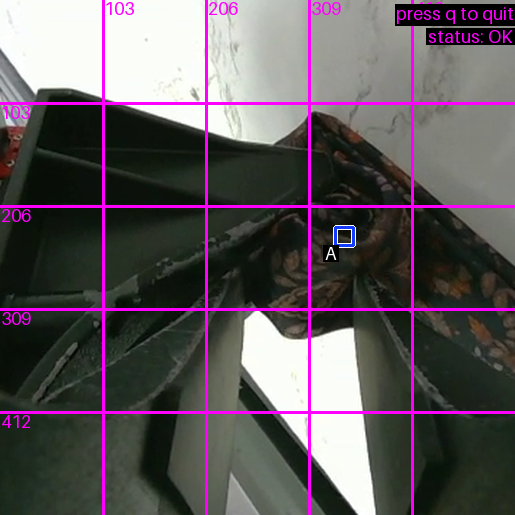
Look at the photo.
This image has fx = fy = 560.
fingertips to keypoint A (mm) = 18
